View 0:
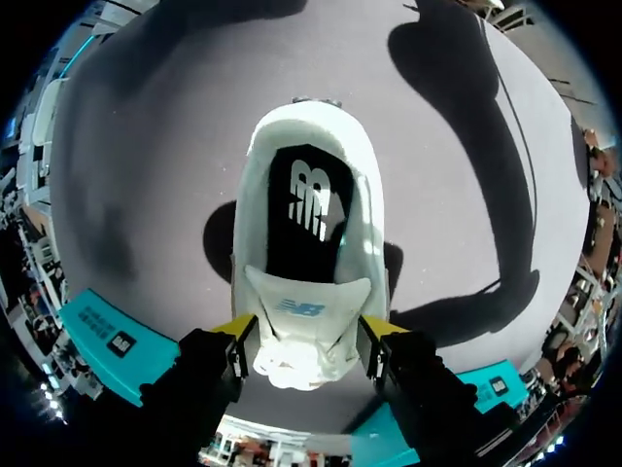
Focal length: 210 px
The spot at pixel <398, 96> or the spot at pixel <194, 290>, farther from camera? the spot at pixel <194, 290>
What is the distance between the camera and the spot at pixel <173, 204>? 20.2 cm
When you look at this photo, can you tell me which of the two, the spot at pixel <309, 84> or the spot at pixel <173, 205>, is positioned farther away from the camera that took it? the spot at pixel <173, 205>
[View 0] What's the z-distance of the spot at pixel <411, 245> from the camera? 19.8 cm
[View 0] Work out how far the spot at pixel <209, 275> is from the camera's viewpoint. 22.8 cm
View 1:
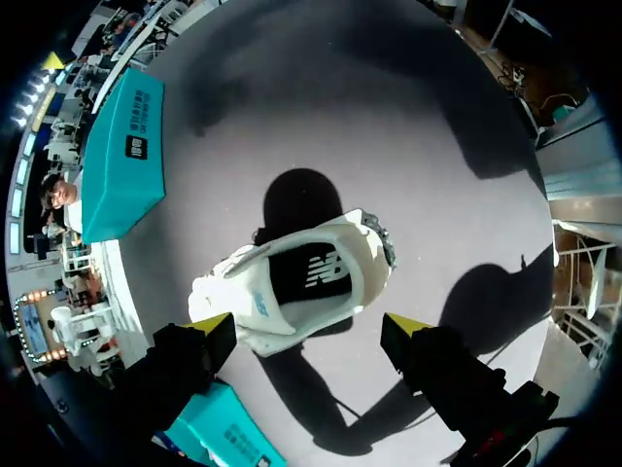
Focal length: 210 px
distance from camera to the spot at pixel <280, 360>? 28.3 cm
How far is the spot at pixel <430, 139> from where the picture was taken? 20.1 cm
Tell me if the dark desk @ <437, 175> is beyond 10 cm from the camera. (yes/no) yes
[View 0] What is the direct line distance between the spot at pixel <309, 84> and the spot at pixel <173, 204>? 19.6 cm
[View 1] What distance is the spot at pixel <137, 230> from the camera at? 37.8 cm
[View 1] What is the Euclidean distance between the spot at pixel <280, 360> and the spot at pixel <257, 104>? 40.1 cm
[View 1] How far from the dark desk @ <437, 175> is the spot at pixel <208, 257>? 35.1 cm
